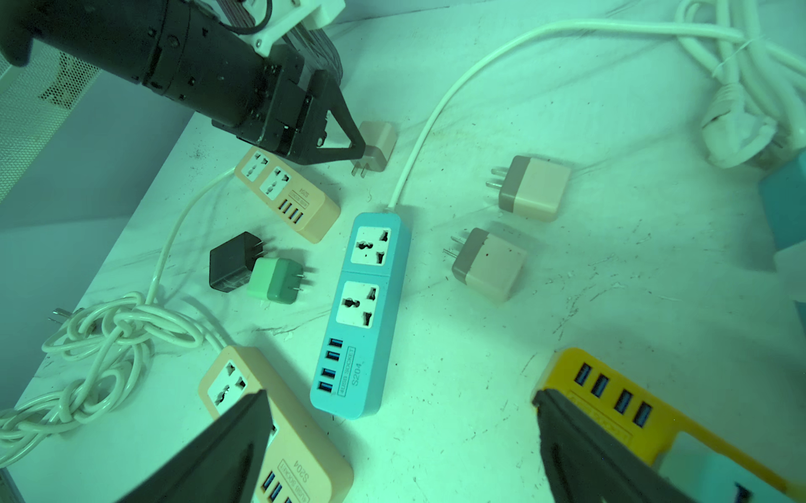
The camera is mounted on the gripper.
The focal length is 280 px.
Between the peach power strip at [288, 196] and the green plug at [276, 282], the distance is 9.1 cm.
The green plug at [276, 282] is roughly 5.2 cm across.
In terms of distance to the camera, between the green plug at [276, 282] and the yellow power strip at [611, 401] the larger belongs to the green plug.
